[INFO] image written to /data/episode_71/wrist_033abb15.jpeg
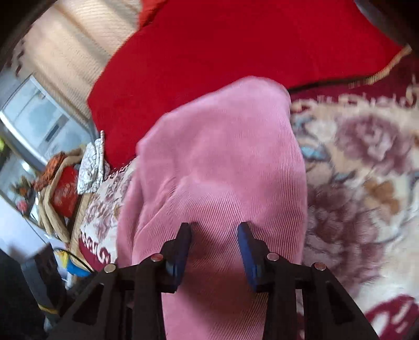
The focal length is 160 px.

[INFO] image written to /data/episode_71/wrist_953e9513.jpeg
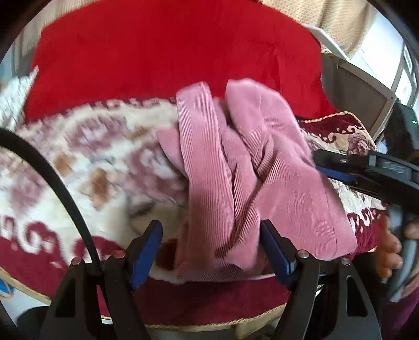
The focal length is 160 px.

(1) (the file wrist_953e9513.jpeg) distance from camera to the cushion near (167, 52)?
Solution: 39.6 cm
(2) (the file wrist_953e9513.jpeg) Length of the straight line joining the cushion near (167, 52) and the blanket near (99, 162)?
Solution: 42.5 cm
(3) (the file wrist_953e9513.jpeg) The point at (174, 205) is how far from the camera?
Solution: 20.4 cm
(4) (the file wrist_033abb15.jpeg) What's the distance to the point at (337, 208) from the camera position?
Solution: 11.7 cm
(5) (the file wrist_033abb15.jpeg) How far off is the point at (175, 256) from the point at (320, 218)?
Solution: 13.0 cm
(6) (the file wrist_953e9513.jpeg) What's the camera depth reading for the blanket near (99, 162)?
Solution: 23.2 cm
